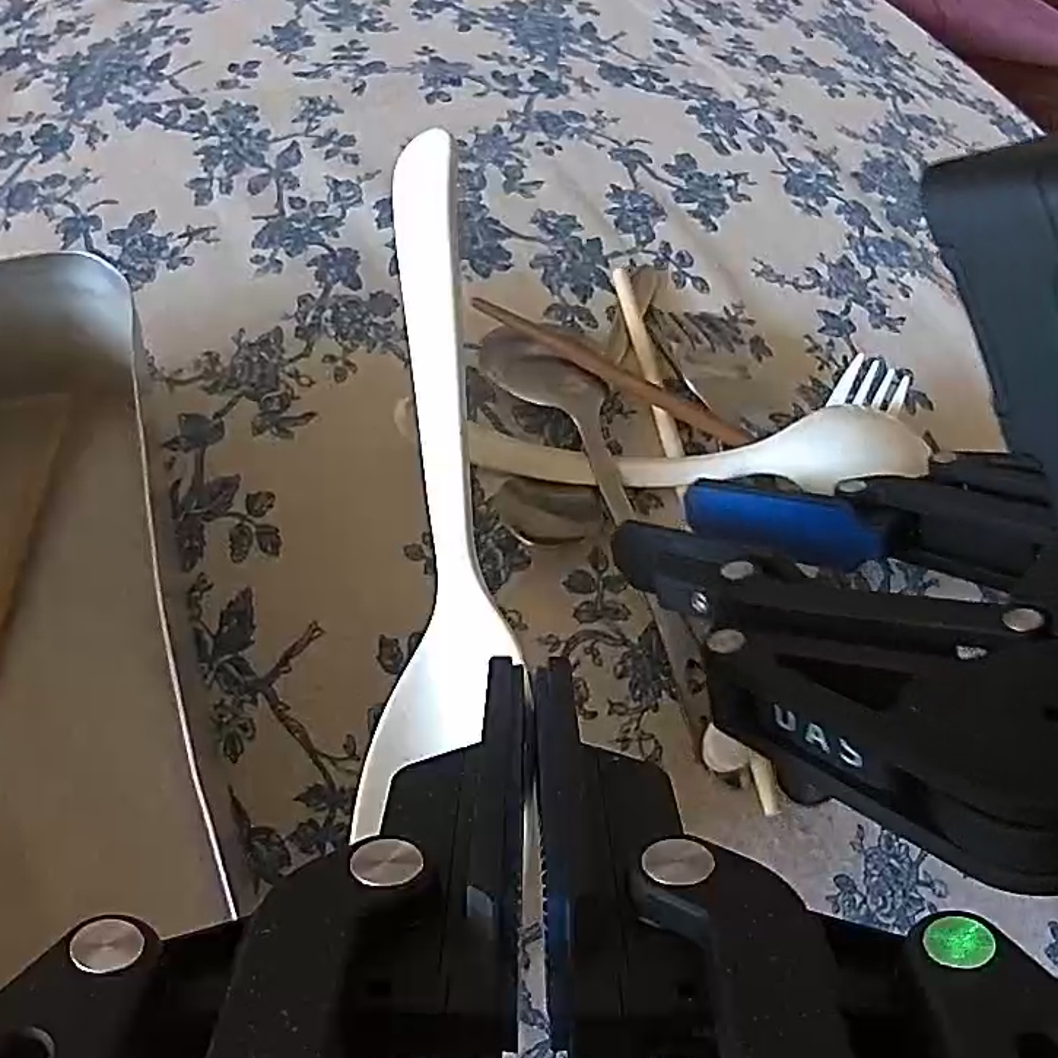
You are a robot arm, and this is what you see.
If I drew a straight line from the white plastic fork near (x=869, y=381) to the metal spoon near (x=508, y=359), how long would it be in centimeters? 12.8 centimetres
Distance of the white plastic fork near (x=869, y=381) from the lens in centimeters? 30.3 centimetres
